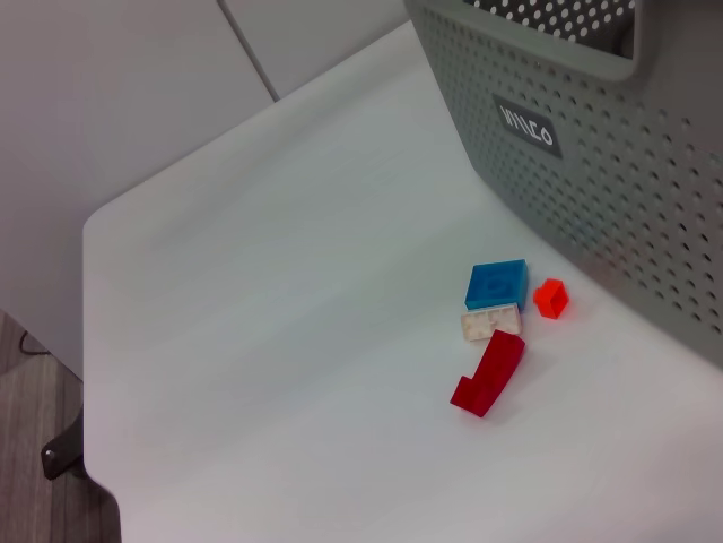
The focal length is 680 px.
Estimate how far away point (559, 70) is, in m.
0.265
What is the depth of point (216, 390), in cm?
44.9
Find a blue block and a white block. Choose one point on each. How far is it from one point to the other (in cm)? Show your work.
Blue block: pixel (498, 283), depth ≈ 39.6 cm
White block: pixel (480, 322), depth ≈ 38.5 cm
Gap across the image ≈ 2.5 cm
Depth gap = 39.6 − 38.5 = 1.1 cm
Distance = √(gap across the image² + depth gap²) = √(2.5² + 1.1²) = 2.7 cm
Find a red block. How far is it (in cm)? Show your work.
Position in the image: (476, 395)
Edges: (465, 408), (514, 335)
Size in the image = √((514 − 465)² + (408 − 335)²) = 88 px
Actual size ≈ 4.8 cm
Distance = focal length × actual size / size in the image = 680 × 4.8 / 88 = 37.1 cm
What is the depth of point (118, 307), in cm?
57.4
